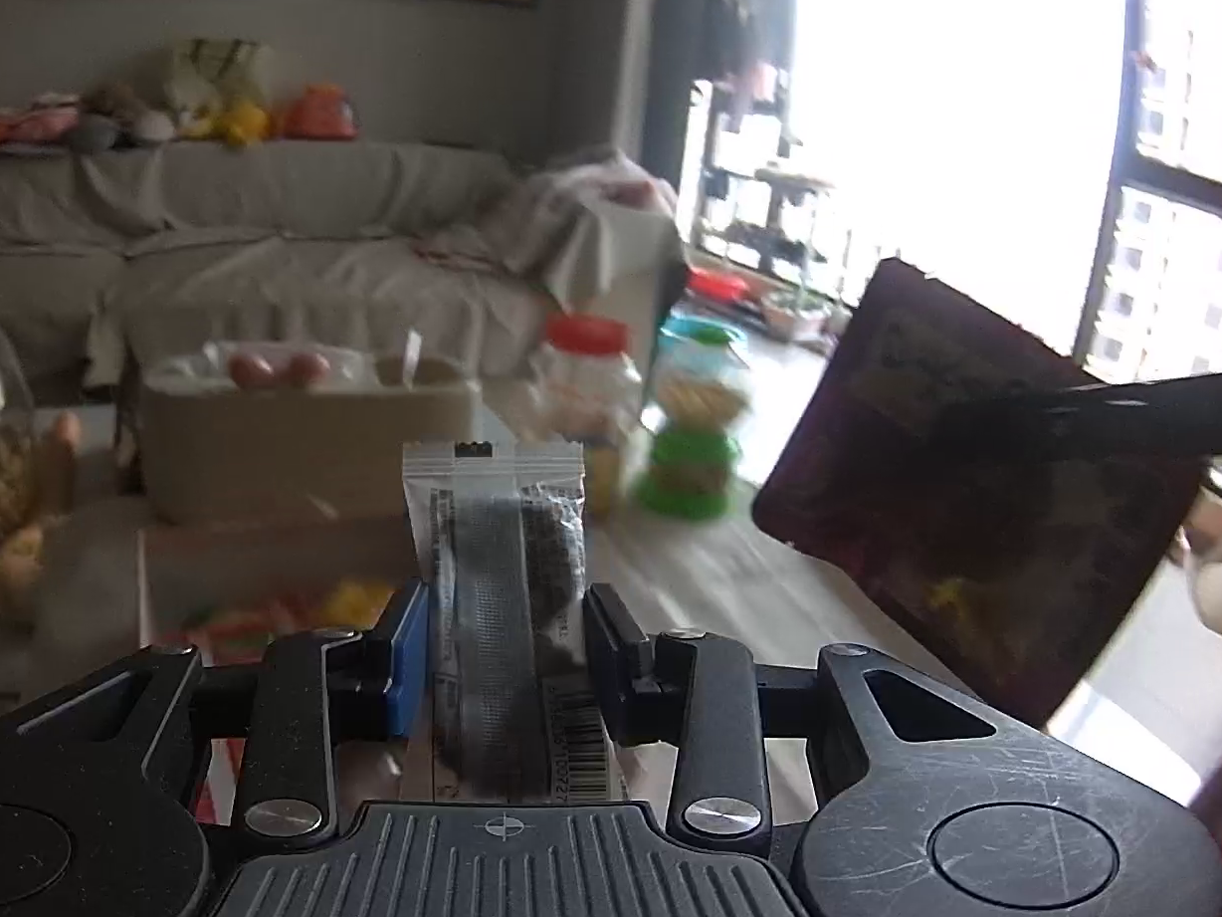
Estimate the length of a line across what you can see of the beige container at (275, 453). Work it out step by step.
Physical size ≈ 23.8 cm
Edges: (139, 450), (475, 433)
Apparent size = √((475 - 139)² + (450 - 433)²) = 336 px
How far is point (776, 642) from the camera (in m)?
0.450
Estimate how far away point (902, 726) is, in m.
0.078
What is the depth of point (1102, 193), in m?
2.003
